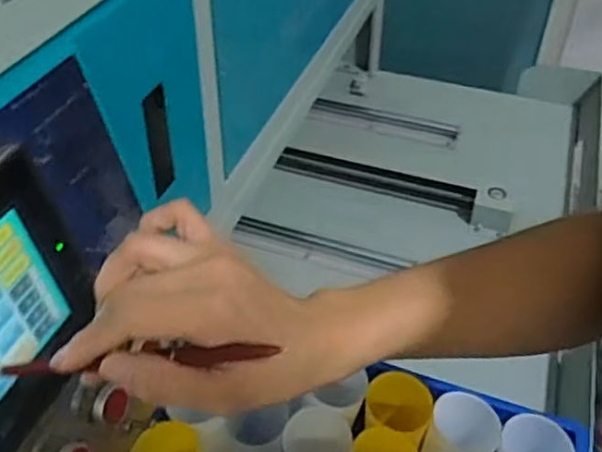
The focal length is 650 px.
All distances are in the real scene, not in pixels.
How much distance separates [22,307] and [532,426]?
0.48m

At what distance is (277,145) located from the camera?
0.95 meters

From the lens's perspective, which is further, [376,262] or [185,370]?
[376,262]

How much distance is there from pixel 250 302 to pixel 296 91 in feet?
2.14

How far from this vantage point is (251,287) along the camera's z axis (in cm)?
33.0

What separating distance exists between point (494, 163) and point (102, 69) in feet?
3.28

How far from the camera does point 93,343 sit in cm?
30.8

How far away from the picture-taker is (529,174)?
1.31m

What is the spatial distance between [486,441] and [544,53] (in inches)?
49.06

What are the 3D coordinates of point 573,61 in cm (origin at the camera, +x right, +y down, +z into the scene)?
(68.7, -41.7, 162.4)

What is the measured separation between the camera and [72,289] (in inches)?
16.38

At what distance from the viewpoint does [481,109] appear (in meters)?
1.30

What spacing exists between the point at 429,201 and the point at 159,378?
81.6cm

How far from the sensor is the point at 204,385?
0.31m

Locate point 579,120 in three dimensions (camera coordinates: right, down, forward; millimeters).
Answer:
(531, -205, 1246)

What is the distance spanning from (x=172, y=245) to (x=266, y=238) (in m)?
0.66

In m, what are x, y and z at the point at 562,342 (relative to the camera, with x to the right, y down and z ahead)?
(0.155, 0.067, 0.404)

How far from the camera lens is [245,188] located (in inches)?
37.60

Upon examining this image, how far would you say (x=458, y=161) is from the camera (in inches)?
52.41
